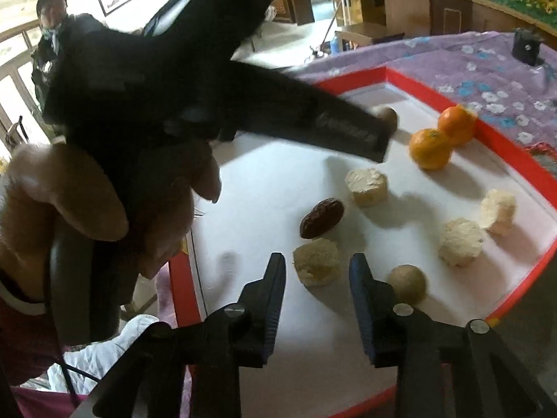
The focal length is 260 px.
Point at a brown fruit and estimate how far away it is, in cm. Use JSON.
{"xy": [325, 215], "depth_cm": 15.6}
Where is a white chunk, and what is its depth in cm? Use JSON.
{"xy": [462, 239], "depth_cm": 12.4}
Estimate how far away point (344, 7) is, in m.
1.700
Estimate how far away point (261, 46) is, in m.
2.695
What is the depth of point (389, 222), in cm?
16.1
